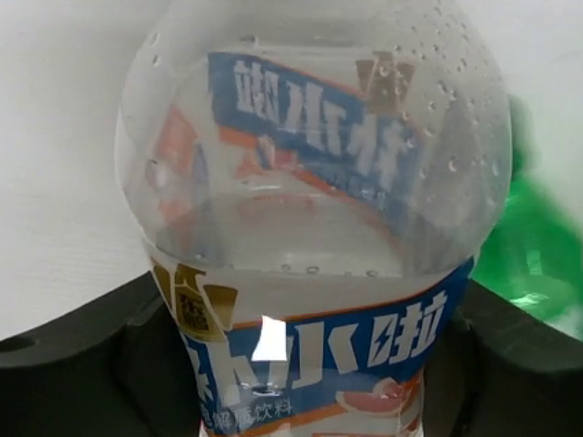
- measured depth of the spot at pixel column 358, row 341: 86 millimetres
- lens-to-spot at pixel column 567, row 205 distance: 207 millimetres
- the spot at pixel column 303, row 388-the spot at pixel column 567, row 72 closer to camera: The spot at pixel column 303, row 388
